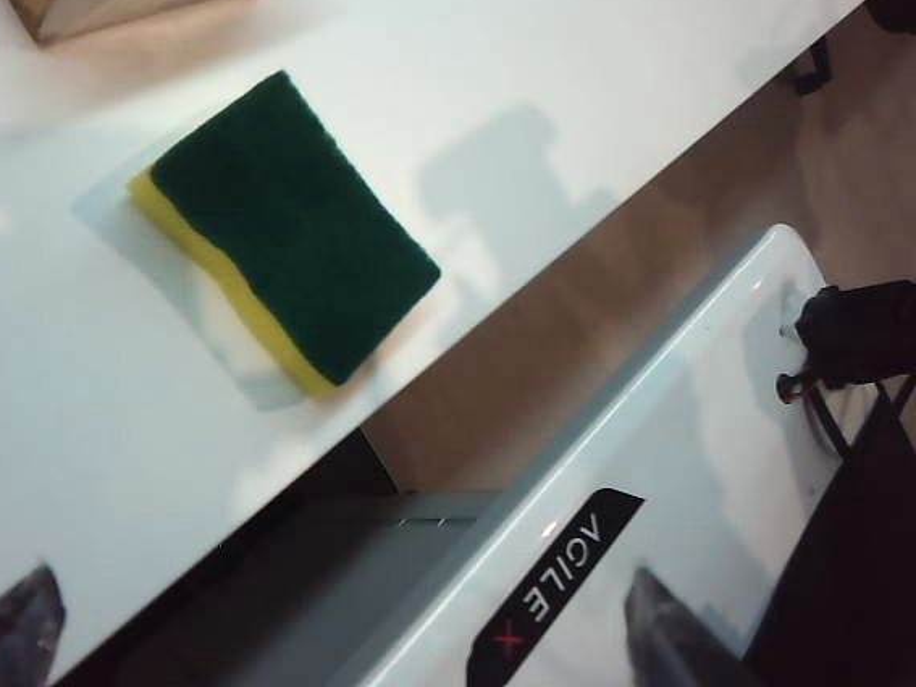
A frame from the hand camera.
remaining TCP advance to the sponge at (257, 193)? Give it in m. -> 0.183 m.
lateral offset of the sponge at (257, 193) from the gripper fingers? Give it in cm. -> Left: 4.8 cm.
